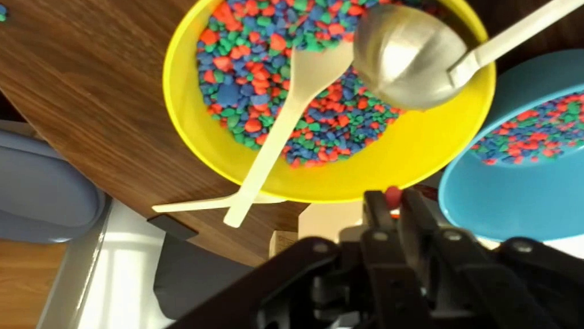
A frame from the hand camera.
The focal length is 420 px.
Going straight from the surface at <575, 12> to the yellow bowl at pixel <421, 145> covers 4.8 inches.
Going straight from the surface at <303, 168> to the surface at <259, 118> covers 2.1 inches.
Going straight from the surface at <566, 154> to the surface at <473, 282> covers 12.5 inches.
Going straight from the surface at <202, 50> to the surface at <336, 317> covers 6.4 inches.
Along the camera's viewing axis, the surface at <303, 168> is 12.0 inches out.
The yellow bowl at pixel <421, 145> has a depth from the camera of 10.9 inches.
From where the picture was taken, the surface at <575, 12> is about 9.8 inches away.
